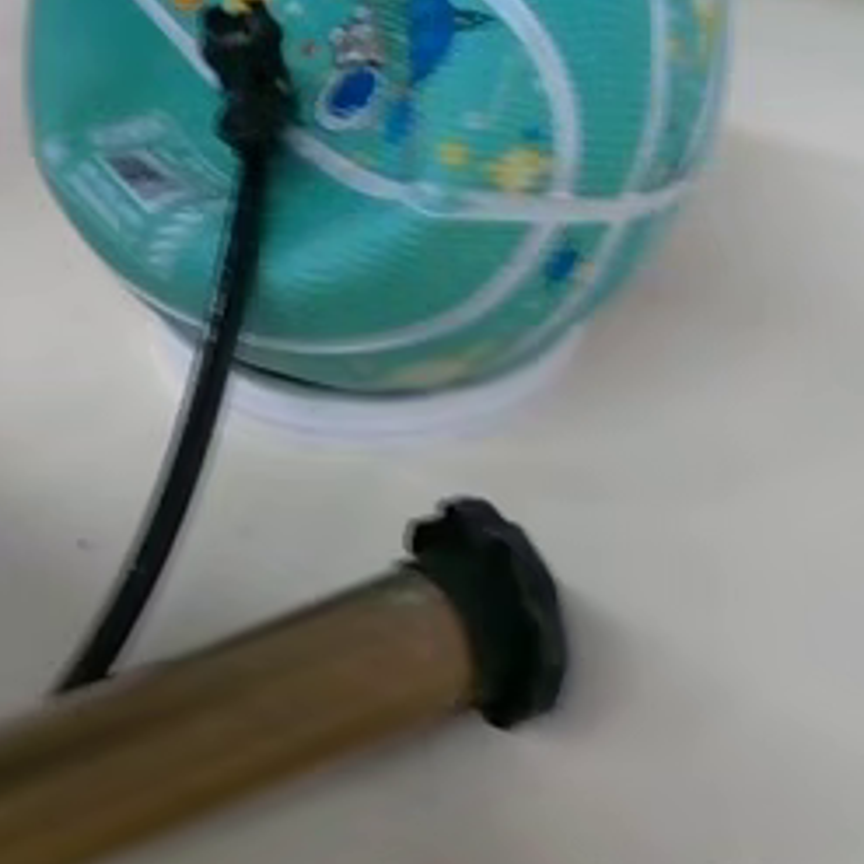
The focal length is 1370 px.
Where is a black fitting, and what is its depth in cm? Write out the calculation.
Position in the image: (473, 554)
Edge pixels: (448, 502), (547, 710)
Span in the image = sqrt((547 - 448)^2 + (710 - 502)^2) = 230 px
True span: about 4.4 cm
Depth = focal length * true span / span in the image = 1370 * 4.4 / 230 = 26.2 cm
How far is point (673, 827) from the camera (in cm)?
25.4
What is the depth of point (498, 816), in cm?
25.9
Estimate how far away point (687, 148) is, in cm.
29.9
